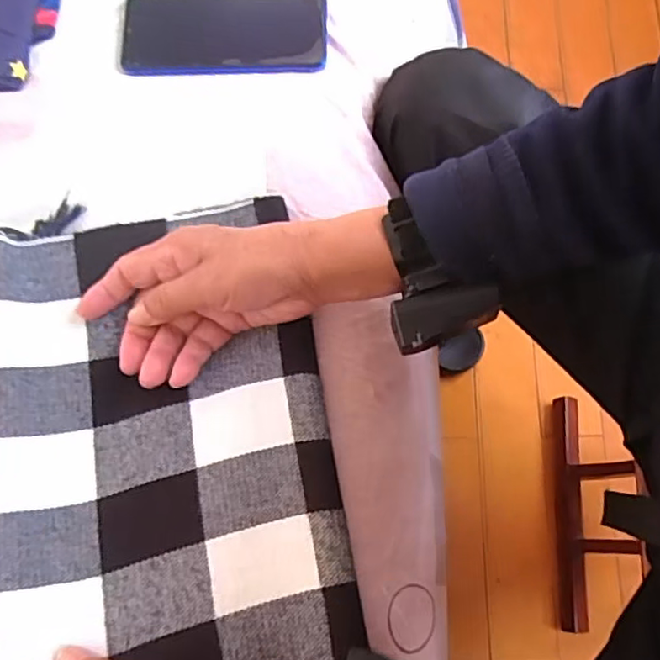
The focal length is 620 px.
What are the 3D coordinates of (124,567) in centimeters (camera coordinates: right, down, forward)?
(-12.3, 14.6, 38.4)

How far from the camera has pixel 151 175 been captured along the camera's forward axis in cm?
49.3

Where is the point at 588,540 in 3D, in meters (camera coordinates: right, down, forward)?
(0.333, 0.271, 0.749)

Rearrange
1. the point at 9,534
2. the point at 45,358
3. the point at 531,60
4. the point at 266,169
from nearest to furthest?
1. the point at 9,534
2. the point at 45,358
3. the point at 266,169
4. the point at 531,60

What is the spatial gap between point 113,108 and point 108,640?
0.396 m

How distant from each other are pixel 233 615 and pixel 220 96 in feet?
1.287

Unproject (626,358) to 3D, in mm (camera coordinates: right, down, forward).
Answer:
(236, 23, 467)

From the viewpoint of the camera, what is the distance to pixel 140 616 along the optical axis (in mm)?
372

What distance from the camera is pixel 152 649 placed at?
365 mm

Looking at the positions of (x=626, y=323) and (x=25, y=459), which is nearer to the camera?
(x=25, y=459)

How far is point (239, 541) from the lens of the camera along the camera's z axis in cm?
38.3

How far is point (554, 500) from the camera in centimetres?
82.2

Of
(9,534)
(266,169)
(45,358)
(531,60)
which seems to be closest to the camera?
(9,534)

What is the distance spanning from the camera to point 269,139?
50.4cm

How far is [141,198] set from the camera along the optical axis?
481mm

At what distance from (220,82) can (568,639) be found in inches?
29.24

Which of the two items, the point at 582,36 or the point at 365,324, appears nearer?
the point at 365,324

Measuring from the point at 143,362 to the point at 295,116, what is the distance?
0.230 metres

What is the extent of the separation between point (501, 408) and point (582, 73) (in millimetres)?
617

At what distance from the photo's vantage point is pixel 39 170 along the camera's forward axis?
0.510 meters

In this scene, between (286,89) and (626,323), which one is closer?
(626,323)

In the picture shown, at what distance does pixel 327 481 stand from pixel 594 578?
52.4cm

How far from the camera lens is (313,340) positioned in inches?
17.53
